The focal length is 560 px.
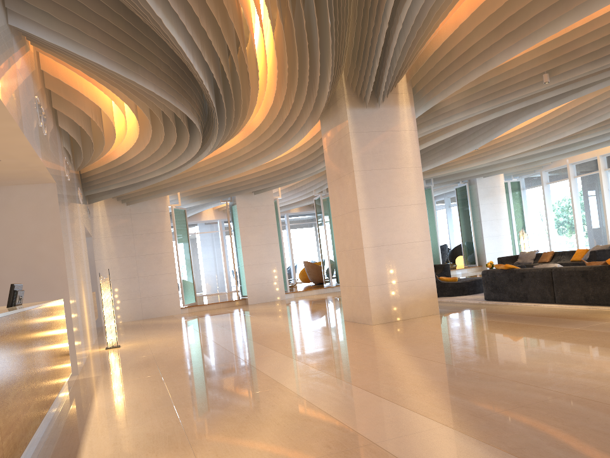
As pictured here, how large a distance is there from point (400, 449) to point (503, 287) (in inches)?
284

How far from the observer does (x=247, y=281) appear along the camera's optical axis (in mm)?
18094

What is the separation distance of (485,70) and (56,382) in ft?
22.0

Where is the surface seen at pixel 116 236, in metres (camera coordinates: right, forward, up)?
(-5.70, 17.32, -0.25)

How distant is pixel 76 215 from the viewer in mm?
11107

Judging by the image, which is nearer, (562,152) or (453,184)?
(562,152)

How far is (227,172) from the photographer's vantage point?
46.6 feet

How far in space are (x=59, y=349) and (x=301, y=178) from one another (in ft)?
36.0

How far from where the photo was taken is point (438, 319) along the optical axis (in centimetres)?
866

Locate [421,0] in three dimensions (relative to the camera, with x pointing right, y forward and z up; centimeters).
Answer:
(119, 577, 231)

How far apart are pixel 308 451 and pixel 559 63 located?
7607mm

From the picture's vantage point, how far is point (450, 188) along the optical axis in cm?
2467

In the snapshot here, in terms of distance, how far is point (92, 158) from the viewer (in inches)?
488

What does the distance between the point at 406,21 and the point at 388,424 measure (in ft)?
15.4

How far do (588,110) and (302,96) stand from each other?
7.22m

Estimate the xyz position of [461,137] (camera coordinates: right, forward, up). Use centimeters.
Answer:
(396, 1418, 231)

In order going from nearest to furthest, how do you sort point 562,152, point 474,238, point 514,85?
point 514,85
point 562,152
point 474,238

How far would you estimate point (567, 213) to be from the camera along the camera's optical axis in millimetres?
20376

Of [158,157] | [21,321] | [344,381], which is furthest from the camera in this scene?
[158,157]

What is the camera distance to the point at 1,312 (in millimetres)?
3653

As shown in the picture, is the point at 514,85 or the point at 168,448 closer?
the point at 168,448

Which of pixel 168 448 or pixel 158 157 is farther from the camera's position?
pixel 158 157

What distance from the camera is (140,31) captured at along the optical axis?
648 cm
